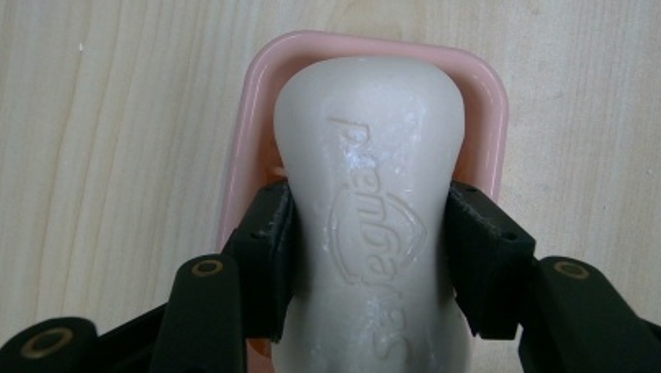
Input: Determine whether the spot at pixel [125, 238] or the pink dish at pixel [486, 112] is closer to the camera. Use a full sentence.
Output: Of the spot at pixel [125, 238] and the pink dish at pixel [486, 112], the lower depth value goes to the pink dish at pixel [486, 112].
